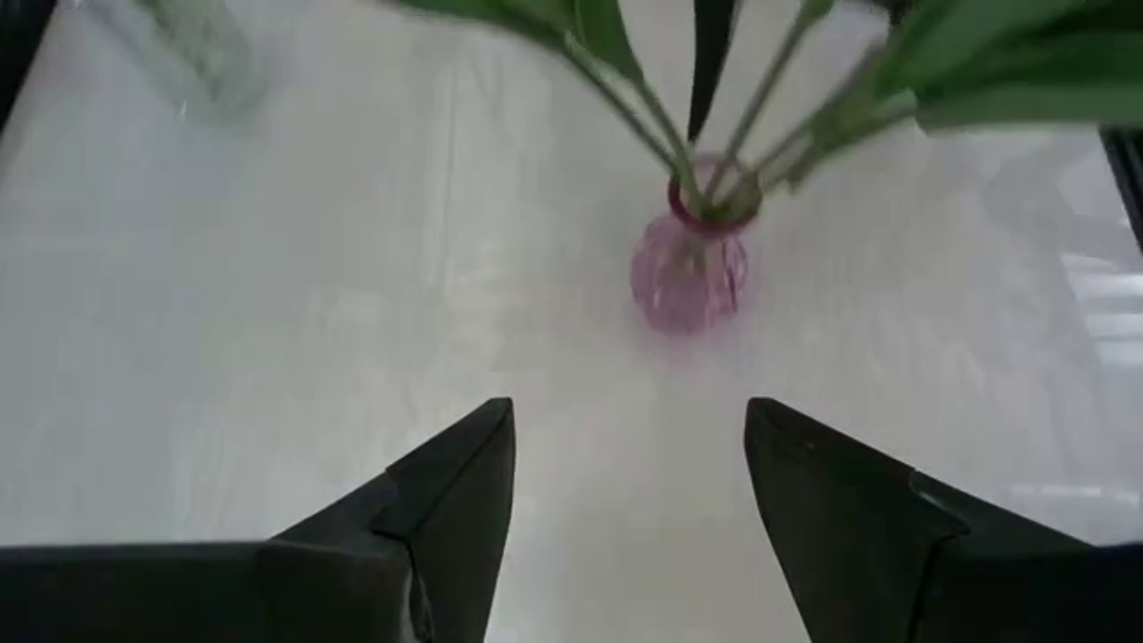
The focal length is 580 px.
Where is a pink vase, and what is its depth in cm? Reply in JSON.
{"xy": [681, 311], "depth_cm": 32.8}
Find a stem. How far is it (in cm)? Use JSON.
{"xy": [636, 124], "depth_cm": 36.8}
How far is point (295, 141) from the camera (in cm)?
37.4
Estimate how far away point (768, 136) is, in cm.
36.8
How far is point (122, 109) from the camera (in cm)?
38.5
